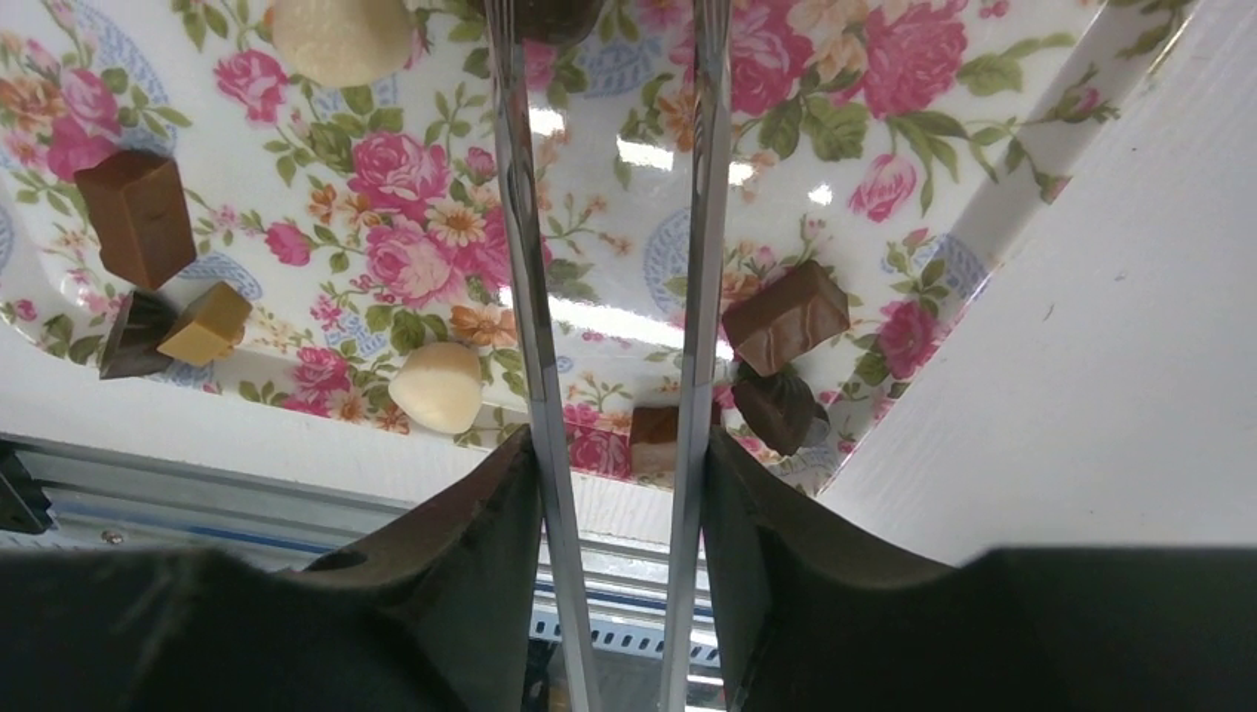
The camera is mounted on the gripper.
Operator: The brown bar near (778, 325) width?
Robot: 2.3 centimeters.
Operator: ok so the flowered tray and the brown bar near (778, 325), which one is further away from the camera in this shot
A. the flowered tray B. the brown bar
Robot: B
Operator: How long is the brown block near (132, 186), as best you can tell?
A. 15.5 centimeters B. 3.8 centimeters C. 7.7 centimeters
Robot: B
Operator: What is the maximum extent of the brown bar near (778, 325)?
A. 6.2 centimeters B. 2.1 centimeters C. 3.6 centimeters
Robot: C
